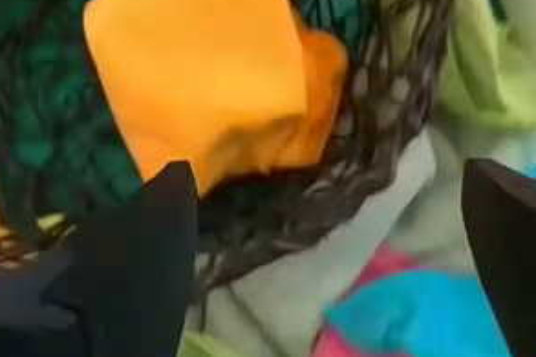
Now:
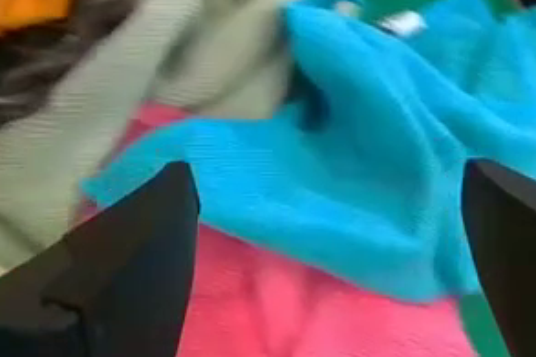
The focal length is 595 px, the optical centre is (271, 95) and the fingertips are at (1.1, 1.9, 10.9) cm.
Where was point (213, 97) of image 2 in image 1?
[437, 250]
